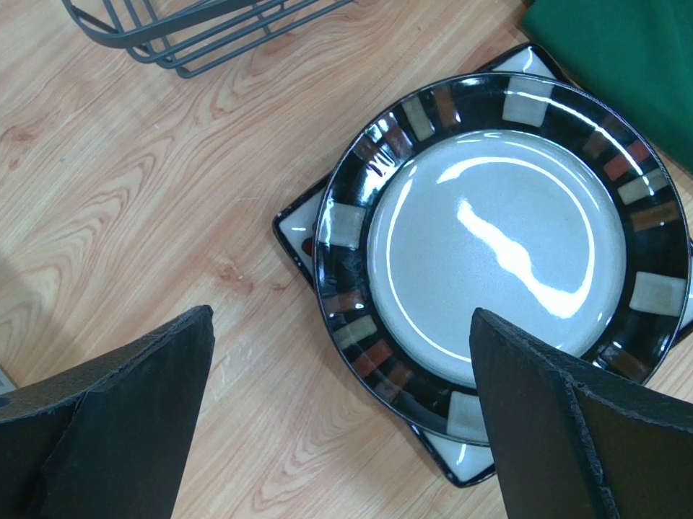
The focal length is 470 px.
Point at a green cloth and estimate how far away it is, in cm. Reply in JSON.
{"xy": [688, 62], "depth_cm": 28.8}
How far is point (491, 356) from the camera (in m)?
0.126
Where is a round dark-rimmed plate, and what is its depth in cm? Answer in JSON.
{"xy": [502, 210], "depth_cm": 29.8}
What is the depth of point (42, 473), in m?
0.065
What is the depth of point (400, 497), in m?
0.307
